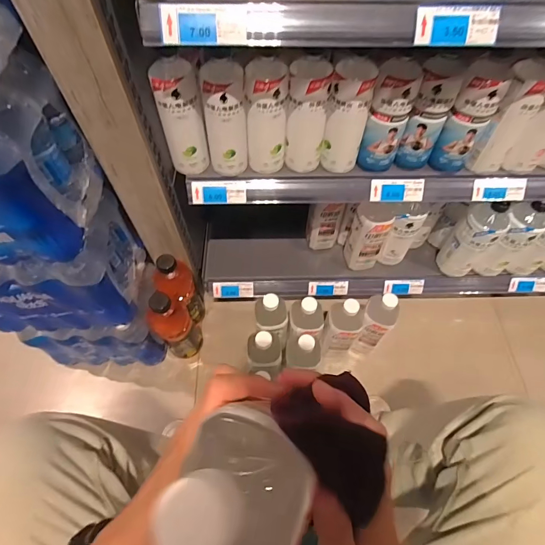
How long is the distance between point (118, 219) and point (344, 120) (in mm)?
440

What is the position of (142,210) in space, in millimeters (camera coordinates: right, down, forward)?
(-240, -114, 648)

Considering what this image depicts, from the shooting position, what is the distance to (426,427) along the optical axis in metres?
0.507

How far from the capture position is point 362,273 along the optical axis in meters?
0.879

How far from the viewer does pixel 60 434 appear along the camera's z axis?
401 mm

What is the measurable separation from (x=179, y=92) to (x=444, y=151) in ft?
1.503

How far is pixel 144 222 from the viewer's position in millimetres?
677

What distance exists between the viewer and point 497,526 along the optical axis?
0.346 metres

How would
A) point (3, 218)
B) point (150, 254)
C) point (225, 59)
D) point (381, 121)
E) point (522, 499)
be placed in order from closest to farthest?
point (522, 499) → point (3, 218) → point (225, 59) → point (381, 121) → point (150, 254)

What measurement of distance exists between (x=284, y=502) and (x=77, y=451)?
1.134 feet

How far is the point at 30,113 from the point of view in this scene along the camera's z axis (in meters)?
0.403

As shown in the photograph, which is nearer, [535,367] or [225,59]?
[225,59]

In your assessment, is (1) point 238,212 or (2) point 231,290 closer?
(2) point 231,290

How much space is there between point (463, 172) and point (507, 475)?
20.41 inches

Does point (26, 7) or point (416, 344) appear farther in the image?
point (416, 344)

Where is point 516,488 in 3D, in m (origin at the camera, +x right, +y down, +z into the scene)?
(0.241, 0.214, 0.349)

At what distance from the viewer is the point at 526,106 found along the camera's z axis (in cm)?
55.1

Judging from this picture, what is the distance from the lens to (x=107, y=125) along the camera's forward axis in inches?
19.58

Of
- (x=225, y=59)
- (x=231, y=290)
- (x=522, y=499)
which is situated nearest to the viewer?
(x=522, y=499)

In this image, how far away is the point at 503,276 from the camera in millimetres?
891

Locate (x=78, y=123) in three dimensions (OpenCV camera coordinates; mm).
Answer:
(-274, -210, 498)

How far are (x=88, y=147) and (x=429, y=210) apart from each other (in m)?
0.661

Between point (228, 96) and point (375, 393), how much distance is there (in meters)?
0.684
